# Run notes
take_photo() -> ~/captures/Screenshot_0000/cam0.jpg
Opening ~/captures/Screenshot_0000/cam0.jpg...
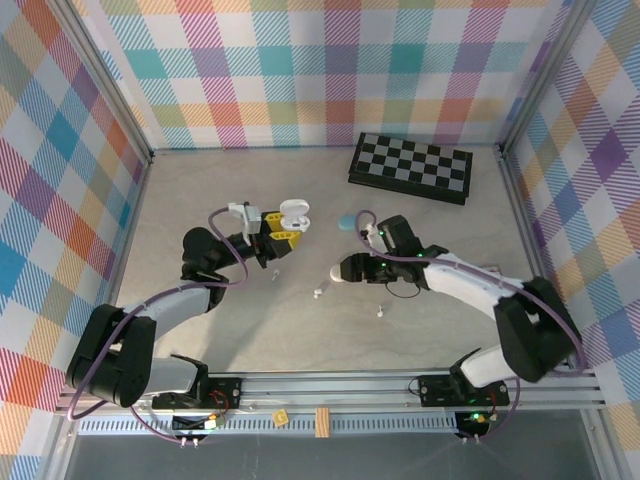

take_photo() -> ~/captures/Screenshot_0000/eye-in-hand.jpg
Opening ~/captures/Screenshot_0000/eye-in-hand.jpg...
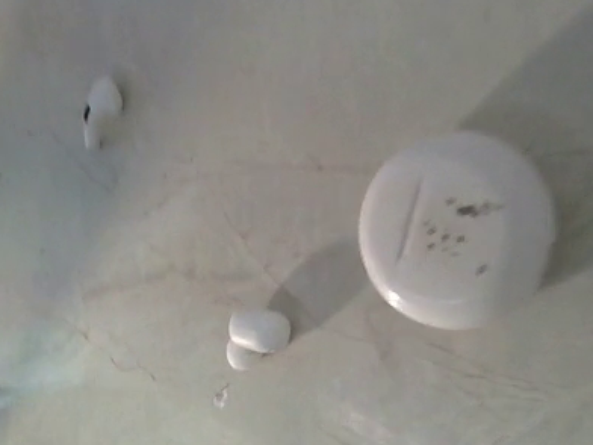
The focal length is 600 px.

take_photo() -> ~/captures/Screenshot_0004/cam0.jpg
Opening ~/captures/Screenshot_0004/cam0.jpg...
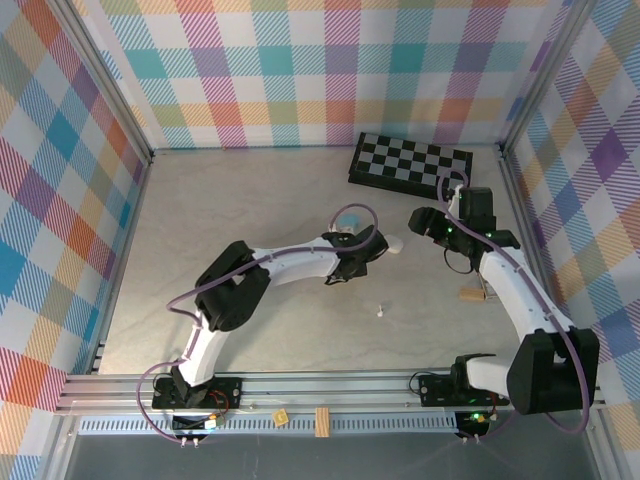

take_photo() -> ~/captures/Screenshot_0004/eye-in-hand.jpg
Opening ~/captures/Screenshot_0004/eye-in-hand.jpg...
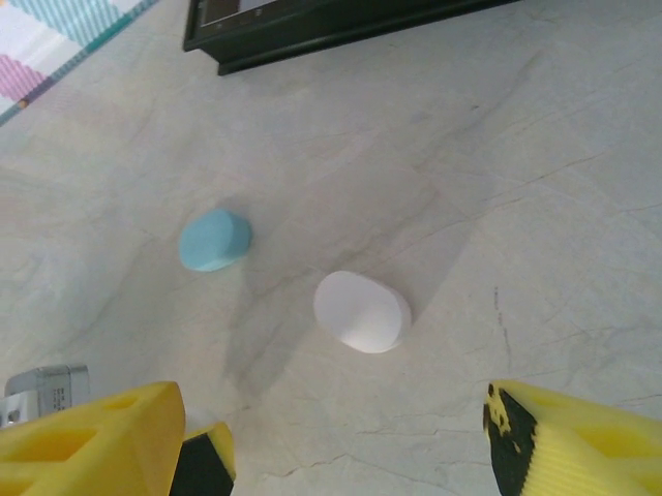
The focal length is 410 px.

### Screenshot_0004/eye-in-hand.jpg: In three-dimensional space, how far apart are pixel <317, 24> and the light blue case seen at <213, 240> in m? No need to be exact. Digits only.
0.17

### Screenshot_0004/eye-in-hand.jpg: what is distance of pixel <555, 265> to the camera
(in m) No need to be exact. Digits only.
0.21

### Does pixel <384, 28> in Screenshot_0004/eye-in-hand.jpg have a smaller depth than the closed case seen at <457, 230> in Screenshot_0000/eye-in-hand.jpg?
No.

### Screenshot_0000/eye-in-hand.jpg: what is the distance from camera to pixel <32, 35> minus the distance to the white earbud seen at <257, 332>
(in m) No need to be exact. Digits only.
0.12

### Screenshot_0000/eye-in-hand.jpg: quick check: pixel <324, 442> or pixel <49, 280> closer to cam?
pixel <324, 442>

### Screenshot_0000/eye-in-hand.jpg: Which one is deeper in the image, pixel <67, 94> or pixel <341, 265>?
pixel <67, 94>

